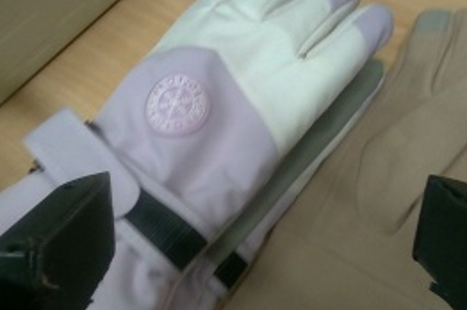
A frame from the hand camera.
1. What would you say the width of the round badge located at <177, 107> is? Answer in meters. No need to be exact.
I'd say 0.03 meters.
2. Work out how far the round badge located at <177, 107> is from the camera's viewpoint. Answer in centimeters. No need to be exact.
17 centimeters.
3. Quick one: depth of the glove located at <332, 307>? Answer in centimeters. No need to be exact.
17 centimeters, roughly.
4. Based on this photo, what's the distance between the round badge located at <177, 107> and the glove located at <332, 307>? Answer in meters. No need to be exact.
That's roughly 0.11 meters.
